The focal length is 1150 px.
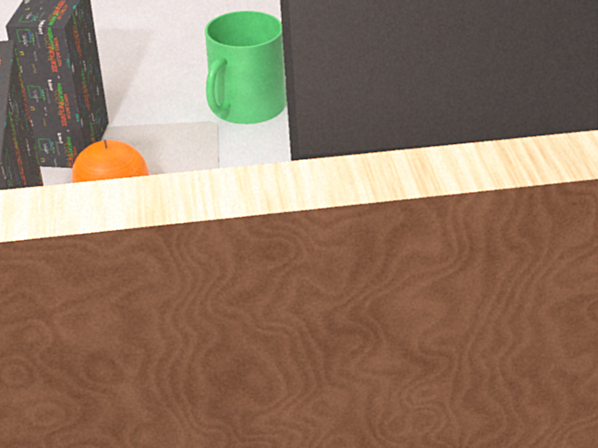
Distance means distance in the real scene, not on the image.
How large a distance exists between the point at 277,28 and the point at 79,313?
1.120 m

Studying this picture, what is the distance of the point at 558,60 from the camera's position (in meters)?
1.280

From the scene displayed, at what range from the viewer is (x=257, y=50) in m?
1.314

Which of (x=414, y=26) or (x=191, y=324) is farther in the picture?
(x=414, y=26)

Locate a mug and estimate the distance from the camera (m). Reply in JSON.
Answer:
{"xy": [245, 70], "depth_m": 1.327}

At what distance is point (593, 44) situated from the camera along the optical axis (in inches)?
50.35

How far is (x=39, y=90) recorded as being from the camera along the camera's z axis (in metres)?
1.242

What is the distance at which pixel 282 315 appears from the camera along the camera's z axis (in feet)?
0.934

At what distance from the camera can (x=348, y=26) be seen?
1.251m

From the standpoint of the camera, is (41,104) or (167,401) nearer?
(167,401)

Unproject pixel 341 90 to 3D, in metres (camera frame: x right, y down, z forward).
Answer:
(0.046, -0.147, 1.267)

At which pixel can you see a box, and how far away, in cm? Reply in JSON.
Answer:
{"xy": [60, 76], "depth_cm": 122.8}

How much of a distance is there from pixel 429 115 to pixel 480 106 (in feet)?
0.194

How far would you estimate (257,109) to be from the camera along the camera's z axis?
1.361 meters

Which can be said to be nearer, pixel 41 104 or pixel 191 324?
pixel 191 324

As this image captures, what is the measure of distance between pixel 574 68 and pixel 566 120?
0.058 meters

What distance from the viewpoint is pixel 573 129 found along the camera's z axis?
4.265 feet

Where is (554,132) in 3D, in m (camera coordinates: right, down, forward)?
(0.289, -0.104, 1.299)

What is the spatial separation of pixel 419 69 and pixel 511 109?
0.115m
